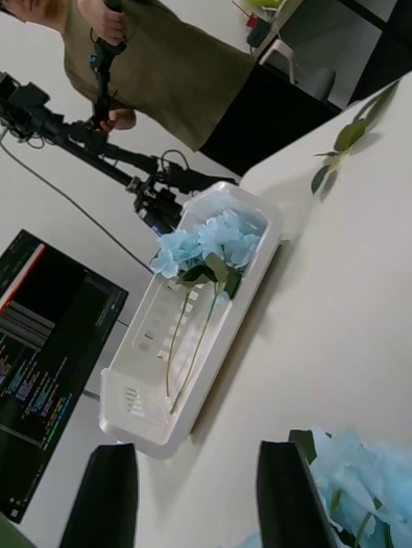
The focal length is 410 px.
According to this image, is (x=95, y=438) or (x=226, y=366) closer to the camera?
(x=226, y=366)

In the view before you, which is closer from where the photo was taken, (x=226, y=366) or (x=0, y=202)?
(x=226, y=366)

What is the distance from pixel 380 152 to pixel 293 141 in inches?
38.22

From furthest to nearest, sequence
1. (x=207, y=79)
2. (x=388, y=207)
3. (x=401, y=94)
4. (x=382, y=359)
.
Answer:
1. (x=207, y=79)
2. (x=401, y=94)
3. (x=388, y=207)
4. (x=382, y=359)

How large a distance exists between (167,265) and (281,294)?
0.20 m

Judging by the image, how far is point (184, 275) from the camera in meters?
0.64

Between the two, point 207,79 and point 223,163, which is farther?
point 223,163

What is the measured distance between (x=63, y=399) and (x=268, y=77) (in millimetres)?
1511

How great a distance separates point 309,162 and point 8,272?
5.449 feet

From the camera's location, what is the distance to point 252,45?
213.8cm

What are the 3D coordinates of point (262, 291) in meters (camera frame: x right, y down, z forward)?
(0.076, 0.023, 0.566)

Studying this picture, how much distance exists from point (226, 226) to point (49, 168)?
70.89 inches

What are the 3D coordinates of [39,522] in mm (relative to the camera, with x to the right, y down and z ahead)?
(-875, 1304, 2163)

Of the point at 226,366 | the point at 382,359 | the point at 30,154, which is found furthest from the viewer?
the point at 30,154

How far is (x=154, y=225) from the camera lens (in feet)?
3.40

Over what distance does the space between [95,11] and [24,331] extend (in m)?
1.33

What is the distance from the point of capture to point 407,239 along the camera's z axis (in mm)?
340

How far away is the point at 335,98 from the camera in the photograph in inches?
93.67

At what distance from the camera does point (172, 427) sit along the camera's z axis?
1.730 ft

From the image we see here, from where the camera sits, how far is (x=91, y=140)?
916 millimetres

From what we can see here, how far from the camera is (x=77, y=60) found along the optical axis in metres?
1.28

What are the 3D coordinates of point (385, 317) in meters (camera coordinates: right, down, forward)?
(0.138, 0.033, 0.323)

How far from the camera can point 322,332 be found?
391 mm
